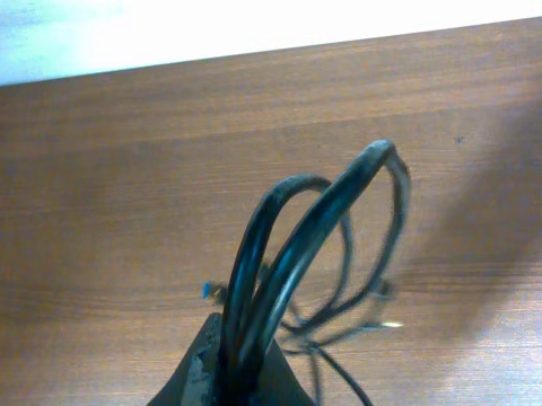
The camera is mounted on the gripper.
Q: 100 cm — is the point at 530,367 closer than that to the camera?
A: yes
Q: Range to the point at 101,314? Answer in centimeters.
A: Roughly 51.2 cm.
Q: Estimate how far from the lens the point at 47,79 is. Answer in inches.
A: The depth is 25.1 in.
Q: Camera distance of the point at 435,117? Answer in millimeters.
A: The point at 435,117 sits about 576 mm away.
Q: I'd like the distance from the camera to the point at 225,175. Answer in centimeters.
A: 56.6 cm or so.
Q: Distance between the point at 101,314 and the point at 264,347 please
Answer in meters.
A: Estimated: 0.520 m.
